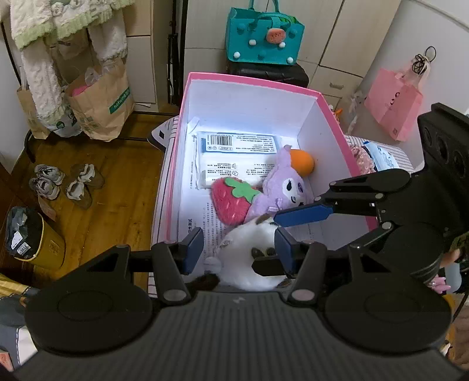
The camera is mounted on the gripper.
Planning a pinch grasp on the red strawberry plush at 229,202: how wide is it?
5.6 centimetres
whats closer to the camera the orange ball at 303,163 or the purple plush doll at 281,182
The purple plush doll
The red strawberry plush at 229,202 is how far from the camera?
26.2 centimetres
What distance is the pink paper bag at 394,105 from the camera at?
79.6 centimetres
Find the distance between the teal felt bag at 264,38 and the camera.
71.0 centimetres
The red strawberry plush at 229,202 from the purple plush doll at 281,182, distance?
7.0 centimetres
